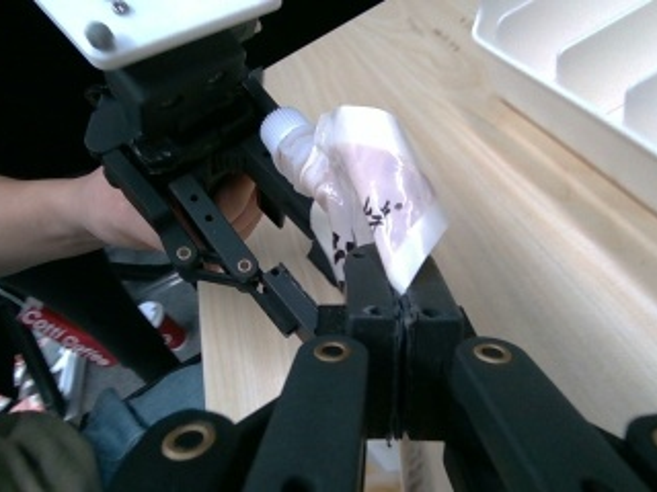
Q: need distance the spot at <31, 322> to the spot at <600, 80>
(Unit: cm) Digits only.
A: 139.6
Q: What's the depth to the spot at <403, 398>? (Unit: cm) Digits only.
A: 8.1
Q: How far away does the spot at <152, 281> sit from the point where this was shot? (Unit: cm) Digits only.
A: 146.6
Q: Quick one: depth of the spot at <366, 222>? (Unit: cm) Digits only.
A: 10.6
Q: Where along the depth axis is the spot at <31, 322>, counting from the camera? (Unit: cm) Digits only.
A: 121.8
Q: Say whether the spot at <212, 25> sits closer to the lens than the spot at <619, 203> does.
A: Yes
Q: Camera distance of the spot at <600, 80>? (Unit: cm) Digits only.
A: 23.5
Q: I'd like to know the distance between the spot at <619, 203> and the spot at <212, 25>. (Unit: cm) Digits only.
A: 21.1
